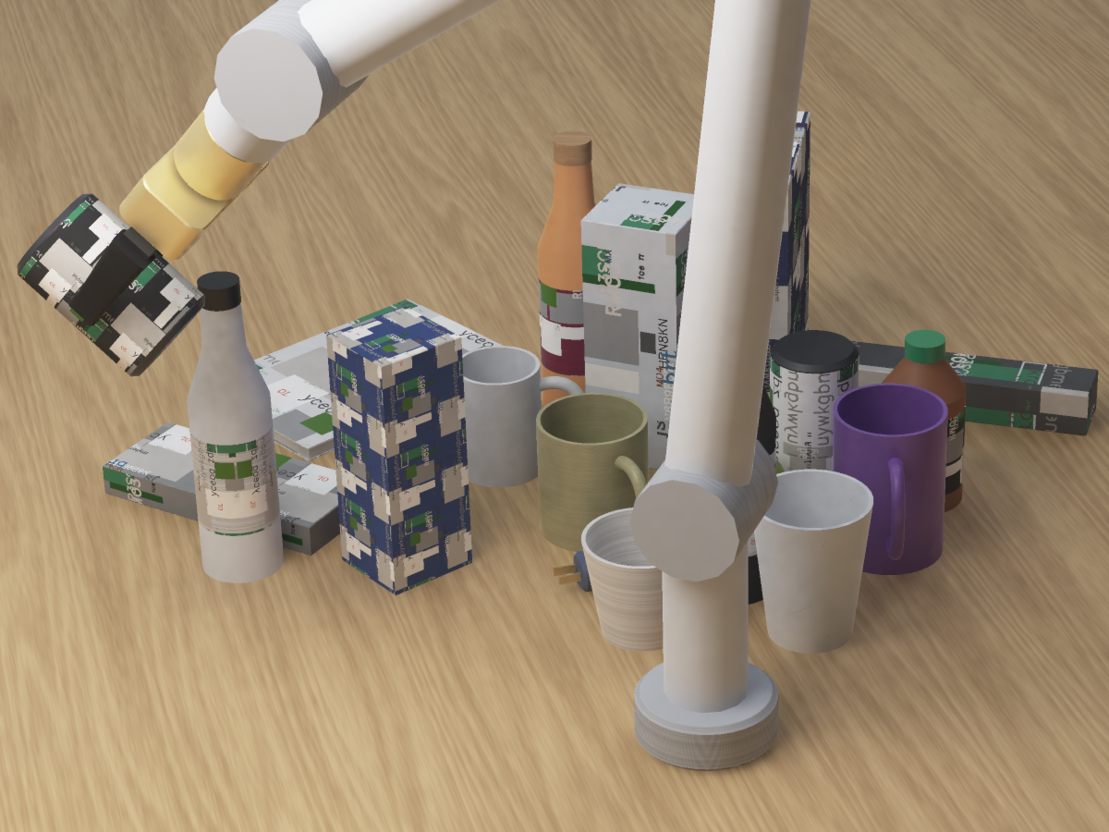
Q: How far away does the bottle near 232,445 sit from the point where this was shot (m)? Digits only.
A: 2.20
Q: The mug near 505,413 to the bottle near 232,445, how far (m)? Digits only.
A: 0.24
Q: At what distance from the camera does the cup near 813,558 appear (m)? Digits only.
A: 2.10
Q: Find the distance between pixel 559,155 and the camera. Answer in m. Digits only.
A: 2.37
